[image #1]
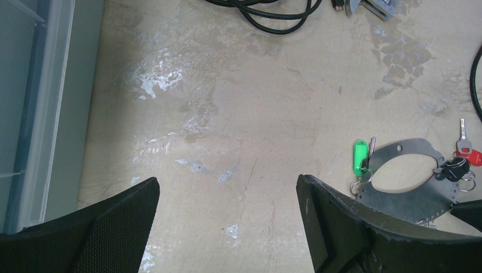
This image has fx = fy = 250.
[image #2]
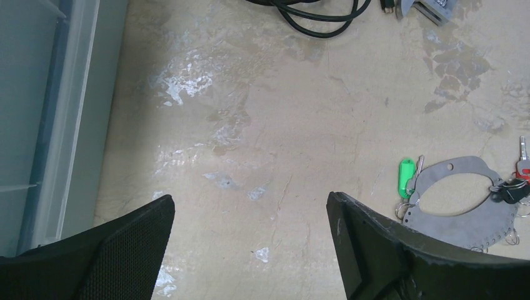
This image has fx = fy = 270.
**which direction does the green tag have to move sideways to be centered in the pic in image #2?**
Left

